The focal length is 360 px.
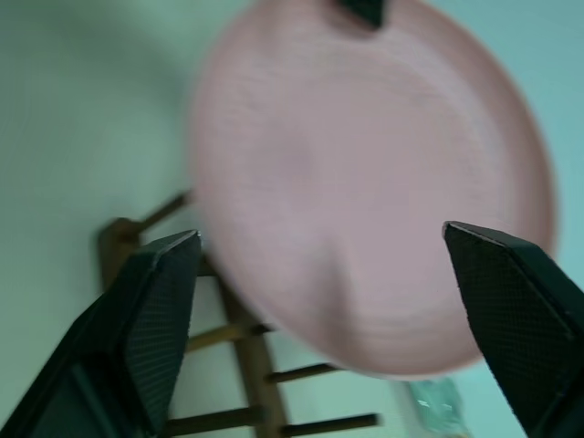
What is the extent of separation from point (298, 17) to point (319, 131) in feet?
0.190

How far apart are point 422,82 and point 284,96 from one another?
0.305 feet

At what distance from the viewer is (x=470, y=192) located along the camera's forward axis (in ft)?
0.665

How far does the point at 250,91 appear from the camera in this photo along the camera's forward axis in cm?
16.8

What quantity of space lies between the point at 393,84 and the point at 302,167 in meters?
0.087

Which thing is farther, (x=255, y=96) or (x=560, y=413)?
(x=255, y=96)

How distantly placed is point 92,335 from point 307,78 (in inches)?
6.47

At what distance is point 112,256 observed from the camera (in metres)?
0.213

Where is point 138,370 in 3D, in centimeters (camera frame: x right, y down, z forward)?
(-2.6, 2.6, 6.2)

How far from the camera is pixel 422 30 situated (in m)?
0.211

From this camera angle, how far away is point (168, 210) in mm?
182

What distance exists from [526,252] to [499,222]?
0.470 feet

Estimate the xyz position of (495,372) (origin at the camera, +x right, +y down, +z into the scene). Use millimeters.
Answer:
(47, 35, 80)

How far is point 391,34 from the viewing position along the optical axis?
207mm

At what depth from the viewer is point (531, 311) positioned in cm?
6.6

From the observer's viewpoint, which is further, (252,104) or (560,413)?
(252,104)

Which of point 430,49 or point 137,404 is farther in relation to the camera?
point 430,49

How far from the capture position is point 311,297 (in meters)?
0.147

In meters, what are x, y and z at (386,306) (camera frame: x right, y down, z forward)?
(0.044, 0.038, 0.158)

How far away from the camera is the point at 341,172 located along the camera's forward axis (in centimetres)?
17.8

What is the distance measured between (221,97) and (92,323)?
0.120 meters
